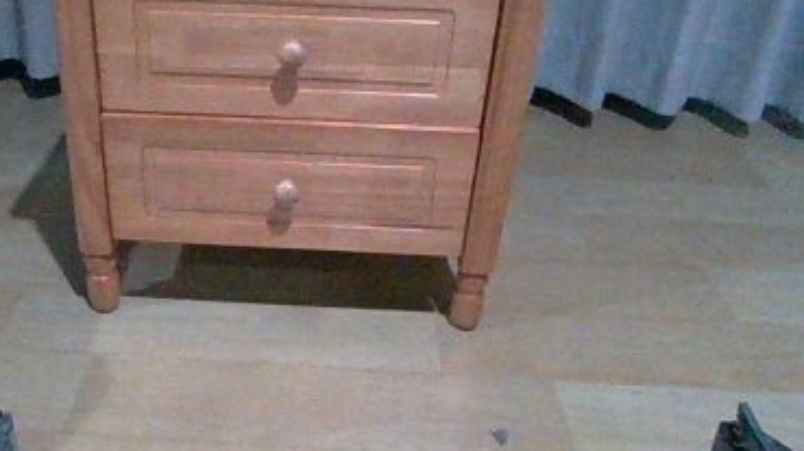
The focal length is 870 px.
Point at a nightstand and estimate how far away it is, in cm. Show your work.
Position in the image: (299, 14)
Endpoints: (61, 54), (531, 76)
Size in the image = √((531 − 61)² + (76 − 54)²) = 471 px
True size ≈ 43.5 cm
Distance = focal length × true size / size in the image = 870 × 43.5 / 471 = 80.4 cm
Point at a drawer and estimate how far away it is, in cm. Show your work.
Position in the image: (192, 38)
Endpoints: (95, 34), (492, 52)
Size in the image = √((492 − 95)² + (52 − 34)²) = 397 px
True size ≈ 36.4 cm
Distance = focal length × true size / size in the image = 870 × 36.4 / 397 = 79.8 cm
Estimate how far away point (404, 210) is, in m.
0.879
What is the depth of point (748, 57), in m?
1.340
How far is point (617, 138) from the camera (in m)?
1.455
